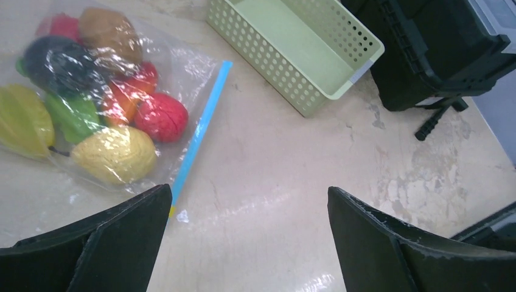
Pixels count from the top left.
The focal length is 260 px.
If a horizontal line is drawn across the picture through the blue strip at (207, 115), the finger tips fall below it.
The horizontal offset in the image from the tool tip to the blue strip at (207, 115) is 7 cm to the left.
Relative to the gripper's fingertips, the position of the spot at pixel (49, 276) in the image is lower.
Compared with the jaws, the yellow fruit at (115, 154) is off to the left.
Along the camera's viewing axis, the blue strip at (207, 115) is 38 cm out.
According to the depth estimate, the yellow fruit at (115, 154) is 29 cm from the camera.
